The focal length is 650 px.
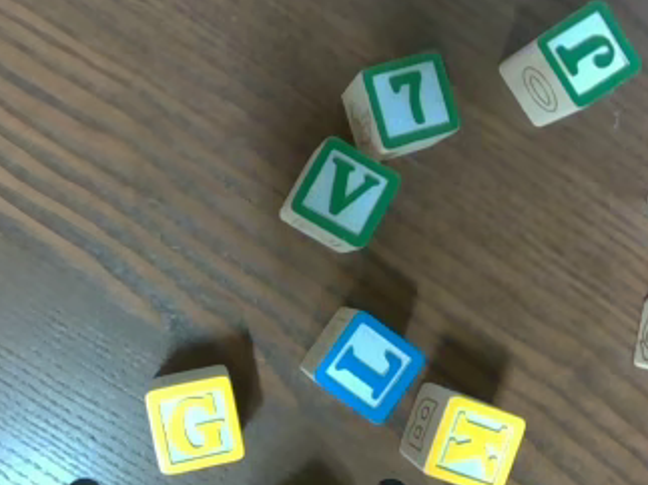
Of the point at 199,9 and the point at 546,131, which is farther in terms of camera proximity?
the point at 546,131

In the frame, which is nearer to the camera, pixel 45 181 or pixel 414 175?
pixel 45 181

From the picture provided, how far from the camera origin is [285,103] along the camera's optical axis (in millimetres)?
262

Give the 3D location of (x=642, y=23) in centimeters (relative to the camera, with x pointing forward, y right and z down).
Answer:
(29.2, 12.8, -8.9)

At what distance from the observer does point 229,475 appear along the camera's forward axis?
24.8cm

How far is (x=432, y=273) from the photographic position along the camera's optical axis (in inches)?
10.58

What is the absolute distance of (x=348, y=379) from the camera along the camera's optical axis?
0.749 feet

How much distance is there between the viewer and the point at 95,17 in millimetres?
249

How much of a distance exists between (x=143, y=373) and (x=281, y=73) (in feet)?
0.43

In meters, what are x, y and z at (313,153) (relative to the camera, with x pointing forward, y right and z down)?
(0.239, -0.004, -0.032)

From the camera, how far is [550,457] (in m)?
0.27

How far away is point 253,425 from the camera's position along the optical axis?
0.25 meters

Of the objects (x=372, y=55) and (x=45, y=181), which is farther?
(x=372, y=55)

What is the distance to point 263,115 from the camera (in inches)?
10.22

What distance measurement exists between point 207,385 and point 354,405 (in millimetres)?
52

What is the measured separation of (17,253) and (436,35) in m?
0.19

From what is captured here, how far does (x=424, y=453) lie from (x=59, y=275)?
15.2 cm

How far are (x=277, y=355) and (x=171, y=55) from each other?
0.12 m

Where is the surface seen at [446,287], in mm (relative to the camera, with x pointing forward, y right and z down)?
(270, 48, 18)

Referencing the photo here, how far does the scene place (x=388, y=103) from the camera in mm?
237

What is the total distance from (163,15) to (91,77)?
0.04m
